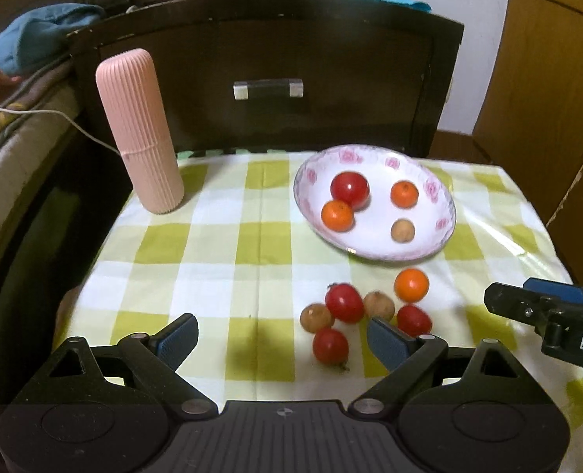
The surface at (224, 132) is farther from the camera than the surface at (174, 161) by 10cm.
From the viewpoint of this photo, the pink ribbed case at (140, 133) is 25cm away.
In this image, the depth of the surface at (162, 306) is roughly 25cm.
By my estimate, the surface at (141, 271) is 27cm from the camera.
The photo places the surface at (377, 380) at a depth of 21cm.
